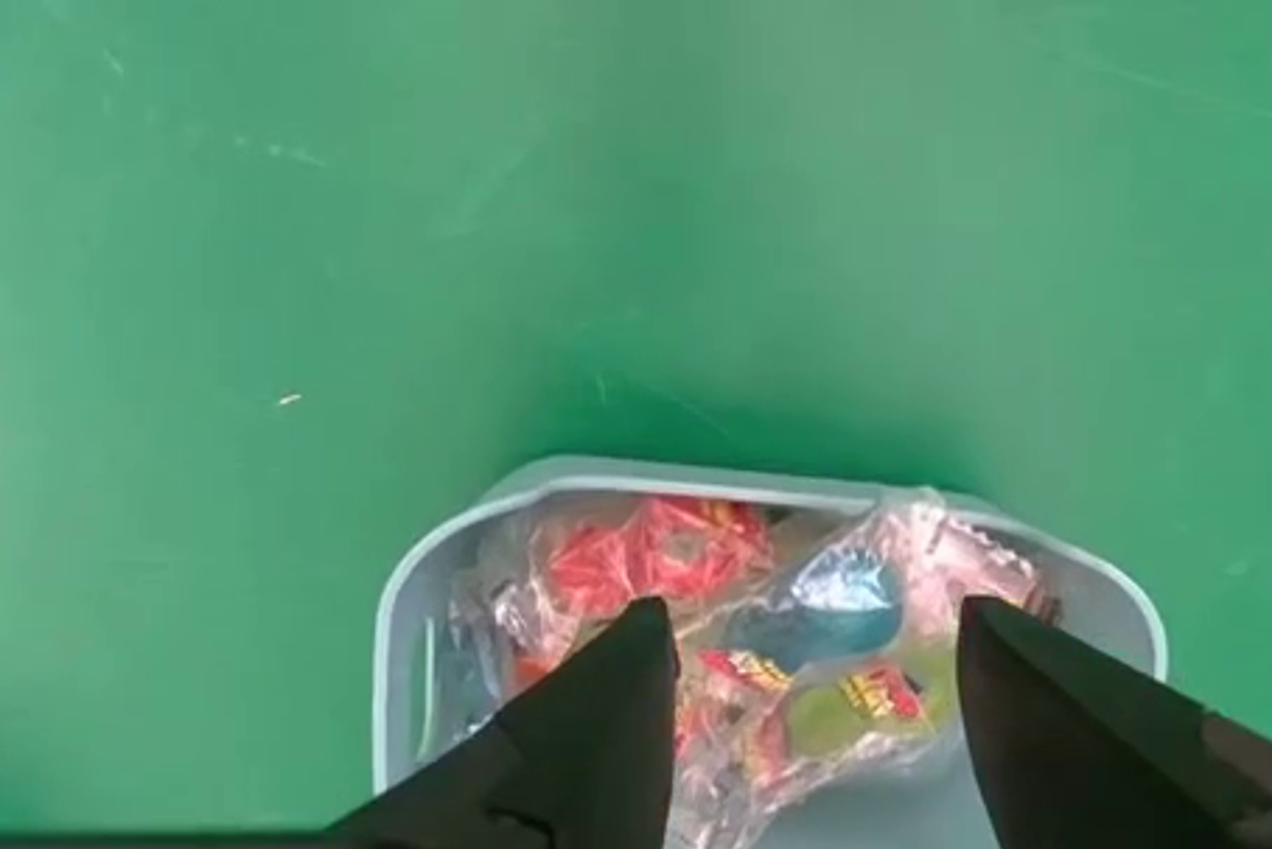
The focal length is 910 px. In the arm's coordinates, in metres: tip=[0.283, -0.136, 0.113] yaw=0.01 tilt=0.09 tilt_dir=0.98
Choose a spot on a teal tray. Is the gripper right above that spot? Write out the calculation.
Teal tray: pixel (424, 659)
Where the gripper would land: (755, 476)
Gap right in the image ≈ -0.070 m
Gap up in the image ≈ -0.036 m
Image right, in the arm's axes = (cos(yaw), sin(yaw)) = (cos(0.01), sin(0.01)) = (1.000, 0.010)
Image up, in the arm's axes = (-sin(yaw), cos(yaw)) = (-0.010, 1.000)
Move = gap right × image right + gap up × image up = -0.070 × (1.000, 0.010) + (-0.036) × (-0.010, 1.000) = (-0.070, -0.037) m
New position = tip + move = (0.283, -0.136) + (-0.070, -0.037) = (0.213, -0.173) m
Distance to move = √((-0.070)² + (-0.037)²) = 0.079 m
Lined up (within 0.02 m)? 0.079 ≥ 0.02, so no
